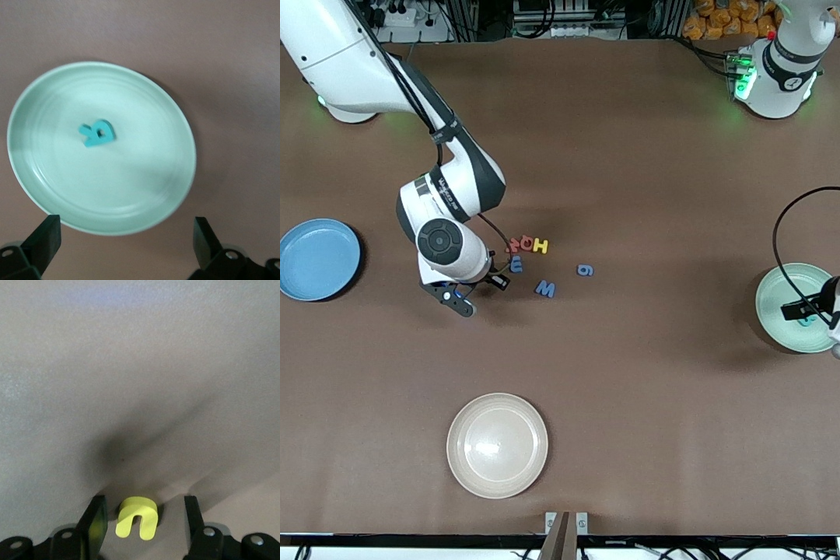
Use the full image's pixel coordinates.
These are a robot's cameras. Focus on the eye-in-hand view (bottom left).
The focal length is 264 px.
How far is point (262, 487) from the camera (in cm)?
16.2
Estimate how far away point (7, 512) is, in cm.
15.1
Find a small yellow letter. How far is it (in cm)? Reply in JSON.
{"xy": [138, 506], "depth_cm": 15.0}
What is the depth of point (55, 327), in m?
0.124
